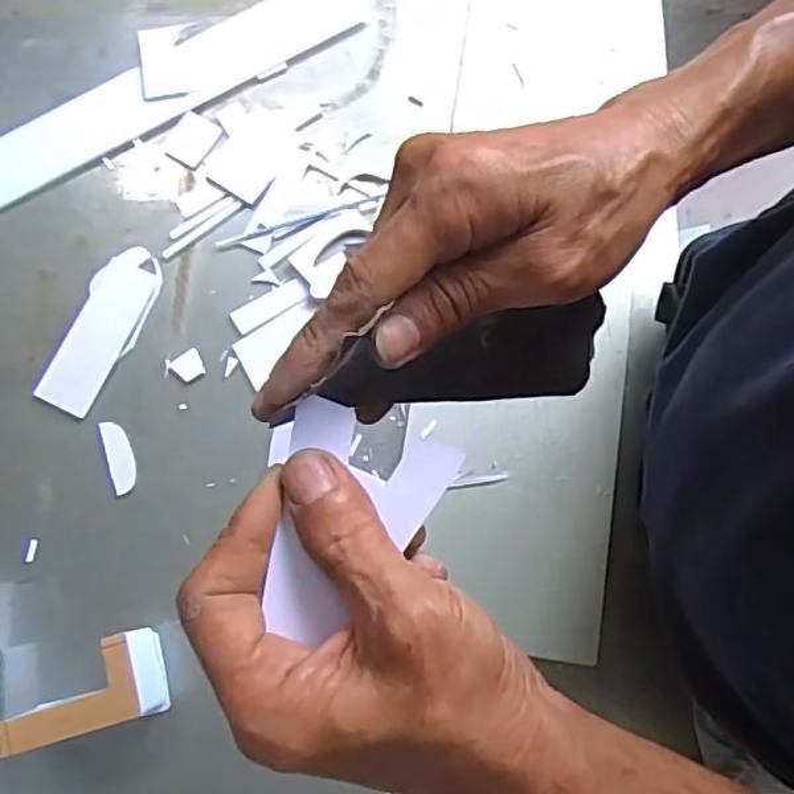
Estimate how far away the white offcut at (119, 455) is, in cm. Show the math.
Endpoints: (109, 422), (127, 494)
Actual size: about 5.0 cm
Size in pixels = sqrt((127 - 109)^2 + (494 - 422)^2) = 74 px
Focal length: about 740 px
Distance = focal length * actual size / size in pixels = 740 * 5.0 / 74 = 50.0 cm
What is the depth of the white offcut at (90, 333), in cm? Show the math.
Endpoints: (145, 248), (60, 410)
Actual size: about 12.7 cm
Size in pixels = sqrt((145 - 60)^2 + (410 - 248)^2) = 183 px
Distance = focal length * actual size / size in pixels = 740 * 12.7 / 183 = 51.4 cm
